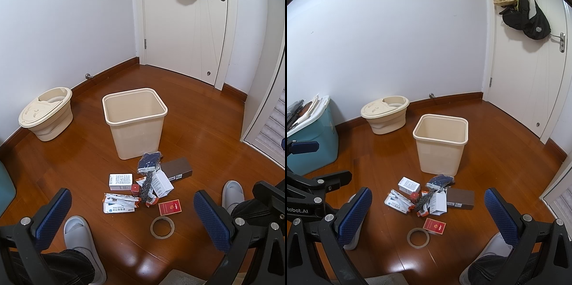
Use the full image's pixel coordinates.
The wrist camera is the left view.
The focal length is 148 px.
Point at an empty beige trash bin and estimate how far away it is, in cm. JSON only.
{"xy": [135, 123], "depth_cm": 53.1}
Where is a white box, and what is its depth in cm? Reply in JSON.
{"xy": [121, 181], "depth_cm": 58.9}
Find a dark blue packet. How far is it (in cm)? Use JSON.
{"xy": [149, 162], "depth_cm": 62.2}
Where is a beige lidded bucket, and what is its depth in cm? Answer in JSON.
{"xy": [46, 113], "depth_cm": 68.5}
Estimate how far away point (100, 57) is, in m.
1.094
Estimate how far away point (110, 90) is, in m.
1.133
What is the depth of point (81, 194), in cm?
61.1
